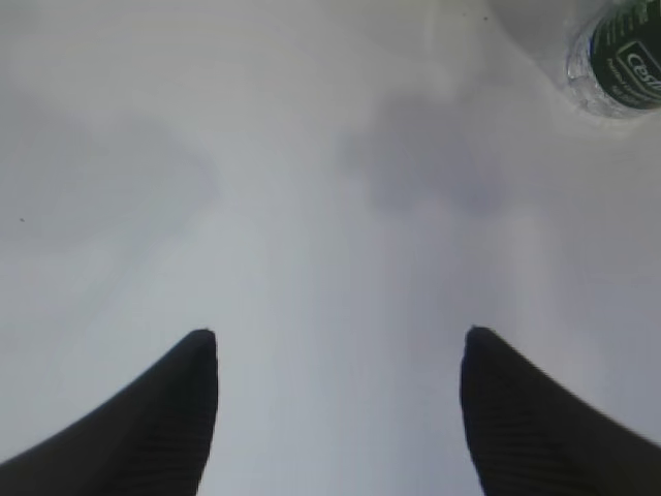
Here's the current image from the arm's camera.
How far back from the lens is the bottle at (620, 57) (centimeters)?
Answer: ~24.8 centimeters
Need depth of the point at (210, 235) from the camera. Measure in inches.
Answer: ~11.0 inches
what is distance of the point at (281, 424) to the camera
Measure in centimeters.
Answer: ~27.9 centimeters
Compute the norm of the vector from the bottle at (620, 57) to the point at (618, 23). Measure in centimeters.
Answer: ~1.6 centimeters
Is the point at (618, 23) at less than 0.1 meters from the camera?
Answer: no
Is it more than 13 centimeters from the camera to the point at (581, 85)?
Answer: yes
